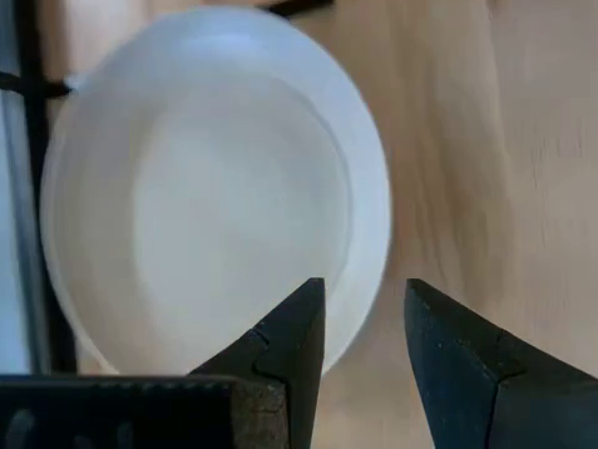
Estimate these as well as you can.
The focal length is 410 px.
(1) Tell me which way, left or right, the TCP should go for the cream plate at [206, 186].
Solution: Left
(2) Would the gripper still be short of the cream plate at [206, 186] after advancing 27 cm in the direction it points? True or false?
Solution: False
